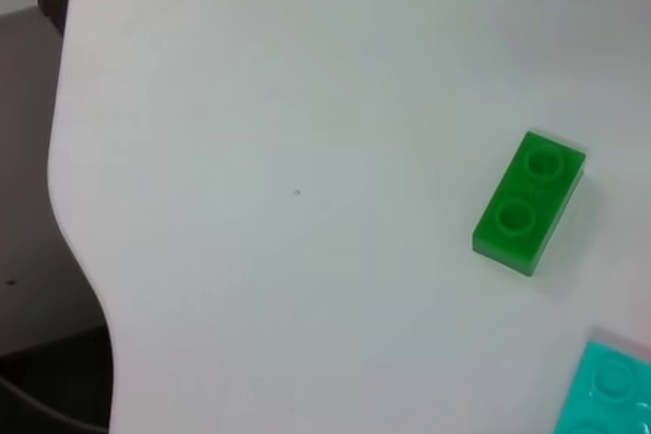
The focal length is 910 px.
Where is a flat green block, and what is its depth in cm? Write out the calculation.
Pixel: (529, 201)
Edge pixels: (498, 261), (558, 141)
Size in pixels = sqrt((558 - 498)^2 + (261 - 141)^2) = 134 px
Actual size ≈ 3.3 cm
Depth = focal length * actual size / size in pixels = 910 * 3.3 / 134 = 22.4 cm
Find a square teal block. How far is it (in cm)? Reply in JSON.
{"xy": [636, 430], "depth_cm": 19.3}
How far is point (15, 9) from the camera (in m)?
0.523
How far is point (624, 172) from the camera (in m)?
0.226
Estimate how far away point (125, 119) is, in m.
0.250
